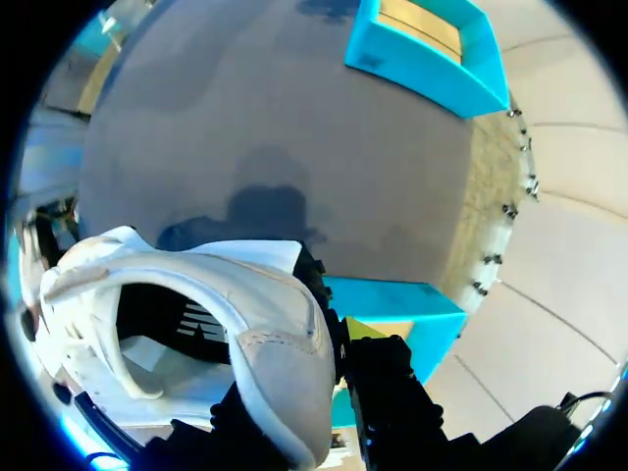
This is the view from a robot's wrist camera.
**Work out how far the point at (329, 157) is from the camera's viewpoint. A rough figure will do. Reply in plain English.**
Its depth is about 33 centimetres.

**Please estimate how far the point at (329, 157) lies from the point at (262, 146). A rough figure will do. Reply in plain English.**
They're about 11 centimetres apart.

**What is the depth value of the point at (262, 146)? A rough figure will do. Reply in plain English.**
About 30 centimetres.

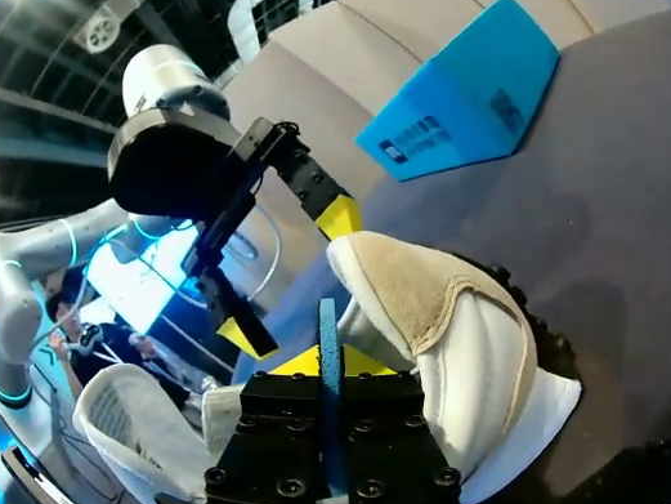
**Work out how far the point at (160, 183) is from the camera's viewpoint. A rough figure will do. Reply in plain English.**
Its depth is about 14 centimetres.

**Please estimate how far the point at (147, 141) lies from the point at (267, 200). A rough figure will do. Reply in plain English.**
They're about 176 centimetres apart.

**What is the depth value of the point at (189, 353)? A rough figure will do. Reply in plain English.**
About 188 centimetres.

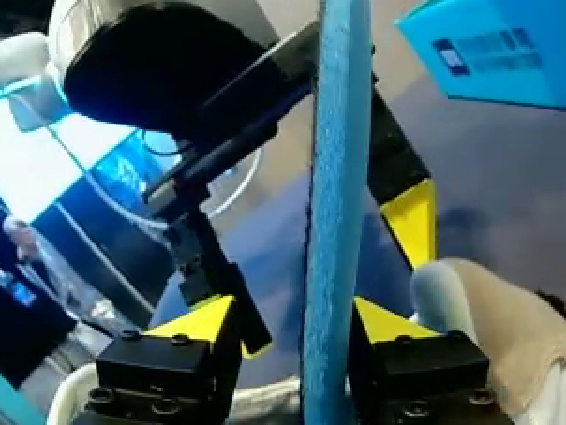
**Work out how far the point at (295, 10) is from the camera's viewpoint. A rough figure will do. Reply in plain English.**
Its depth is about 159 centimetres.

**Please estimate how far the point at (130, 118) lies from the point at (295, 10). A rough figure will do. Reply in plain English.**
They're about 168 centimetres apart.

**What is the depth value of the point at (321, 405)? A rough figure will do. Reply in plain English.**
About 8 centimetres.

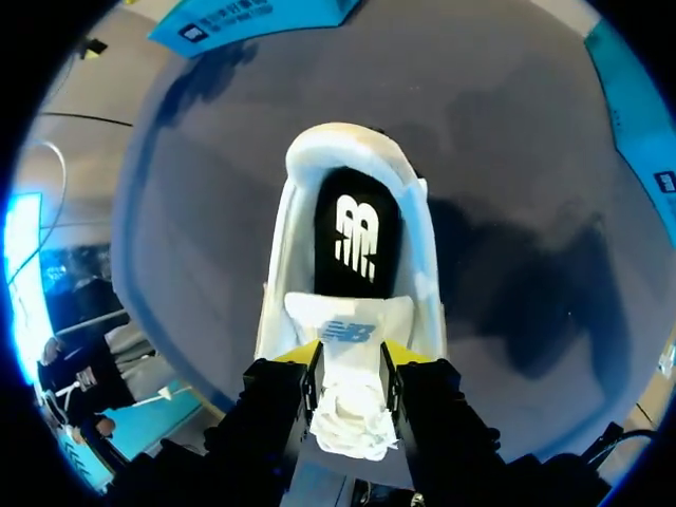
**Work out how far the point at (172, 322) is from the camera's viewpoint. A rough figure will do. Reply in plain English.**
Its depth is about 29 centimetres.

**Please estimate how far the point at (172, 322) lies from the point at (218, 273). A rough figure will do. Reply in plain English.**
They're about 18 centimetres apart.

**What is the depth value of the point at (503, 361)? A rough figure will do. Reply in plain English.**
About 18 centimetres.

